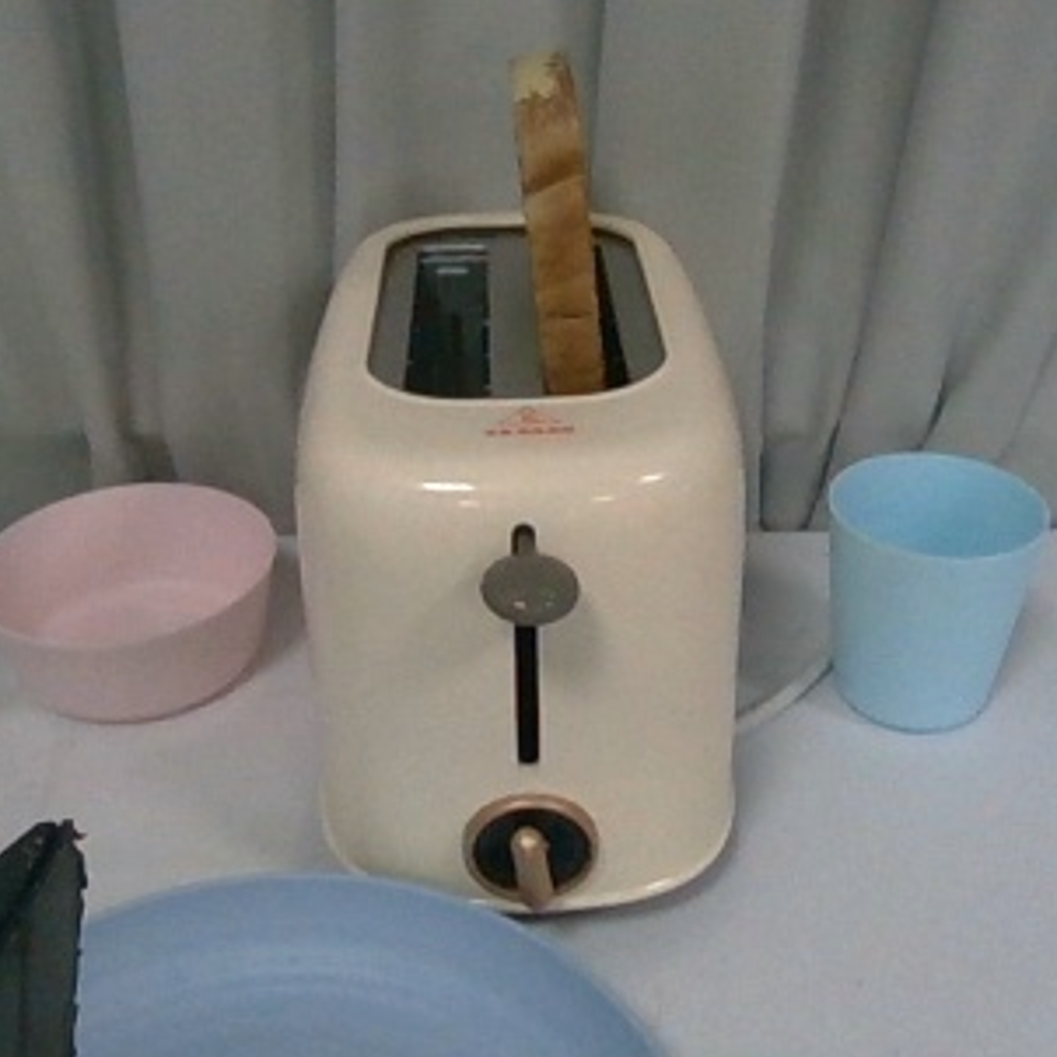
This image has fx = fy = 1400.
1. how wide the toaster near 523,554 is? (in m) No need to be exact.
approximately 0.12 m
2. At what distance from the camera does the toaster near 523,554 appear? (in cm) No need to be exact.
approximately 36 cm
